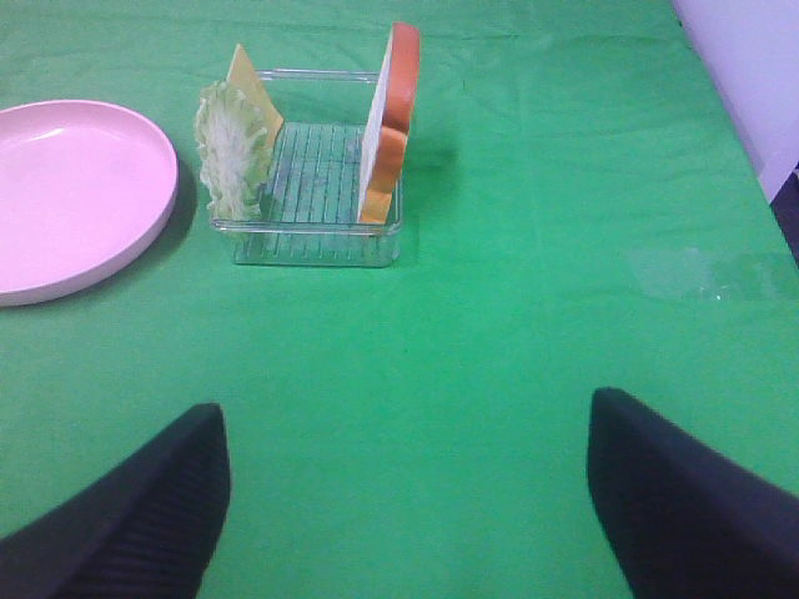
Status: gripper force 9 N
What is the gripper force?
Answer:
9 N
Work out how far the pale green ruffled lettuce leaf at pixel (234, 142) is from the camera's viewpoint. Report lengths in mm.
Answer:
457
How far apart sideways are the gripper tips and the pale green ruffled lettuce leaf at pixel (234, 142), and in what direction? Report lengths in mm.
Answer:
left by 113
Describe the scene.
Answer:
A wire rack on a green cloth holds what look like a slice of bread, a ruffled lettuce leaf and a thin yellowish piece. A pink plate sits to its left, partly out of view. Two dark, blurry gripper fingers reach in from the bottom corners.
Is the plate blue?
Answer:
No, it's pink.
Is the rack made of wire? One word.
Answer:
Yes
